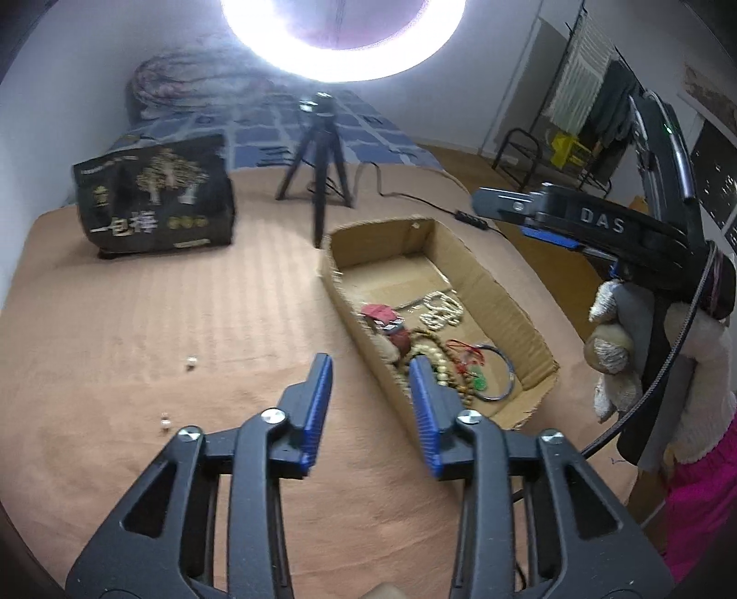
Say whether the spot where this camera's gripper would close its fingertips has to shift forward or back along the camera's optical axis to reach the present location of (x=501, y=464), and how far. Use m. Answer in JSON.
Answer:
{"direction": "back", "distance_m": 0.075}

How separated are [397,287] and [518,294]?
0.21 metres

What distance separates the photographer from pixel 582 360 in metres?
0.35

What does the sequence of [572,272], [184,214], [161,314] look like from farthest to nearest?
[572,272] > [184,214] > [161,314]

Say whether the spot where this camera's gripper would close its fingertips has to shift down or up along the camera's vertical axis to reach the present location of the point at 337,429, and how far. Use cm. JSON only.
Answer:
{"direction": "down", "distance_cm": 8.8}

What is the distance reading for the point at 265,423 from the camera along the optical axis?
6.9 centimetres

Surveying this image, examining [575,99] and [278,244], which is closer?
[278,244]

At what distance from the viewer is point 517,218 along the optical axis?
0.15m

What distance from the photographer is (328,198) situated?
0.46 metres

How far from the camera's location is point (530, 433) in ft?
0.85

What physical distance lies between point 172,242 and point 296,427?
0.34 metres

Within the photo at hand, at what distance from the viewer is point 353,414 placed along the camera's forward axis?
0.24m

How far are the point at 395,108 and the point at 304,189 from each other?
4.676ft

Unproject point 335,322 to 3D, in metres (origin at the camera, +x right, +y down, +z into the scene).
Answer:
(-0.037, 0.034, 0.306)

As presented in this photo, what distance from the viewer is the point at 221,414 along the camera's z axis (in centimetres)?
21.2

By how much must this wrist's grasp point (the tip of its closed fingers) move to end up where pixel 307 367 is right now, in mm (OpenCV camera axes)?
(-61, 40, 134)

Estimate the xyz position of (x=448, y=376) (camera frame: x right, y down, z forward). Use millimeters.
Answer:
(83, 90, 282)

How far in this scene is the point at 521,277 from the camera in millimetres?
446

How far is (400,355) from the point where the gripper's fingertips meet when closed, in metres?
0.12

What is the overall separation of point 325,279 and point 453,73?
5.923 feet

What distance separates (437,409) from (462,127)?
2148 mm

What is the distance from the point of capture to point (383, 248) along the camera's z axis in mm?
365

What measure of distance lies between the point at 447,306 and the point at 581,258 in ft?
4.88

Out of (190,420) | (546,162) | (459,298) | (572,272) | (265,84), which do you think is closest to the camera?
(190,420)

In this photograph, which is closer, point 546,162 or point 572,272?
point 572,272

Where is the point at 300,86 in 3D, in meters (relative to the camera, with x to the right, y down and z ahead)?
(-0.263, -0.772, 0.848)

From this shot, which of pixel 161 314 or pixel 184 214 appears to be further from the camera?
pixel 184 214
